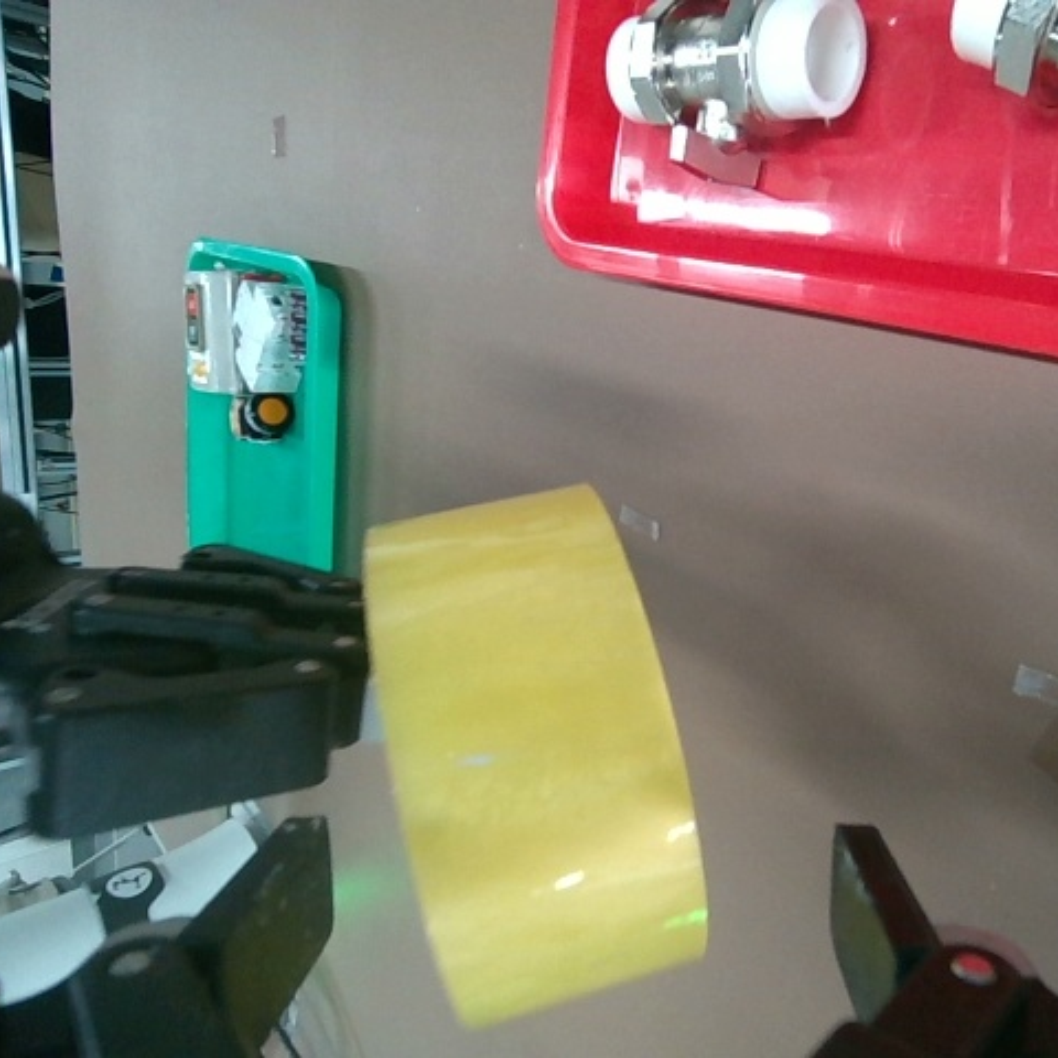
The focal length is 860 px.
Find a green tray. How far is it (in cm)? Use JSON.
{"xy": [261, 497], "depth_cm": 76.3}
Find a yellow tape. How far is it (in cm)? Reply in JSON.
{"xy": [545, 810], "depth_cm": 16.9}
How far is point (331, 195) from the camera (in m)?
0.61
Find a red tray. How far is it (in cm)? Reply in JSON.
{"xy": [962, 210], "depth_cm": 29.7}
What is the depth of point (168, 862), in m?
0.82
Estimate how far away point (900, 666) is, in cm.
33.8
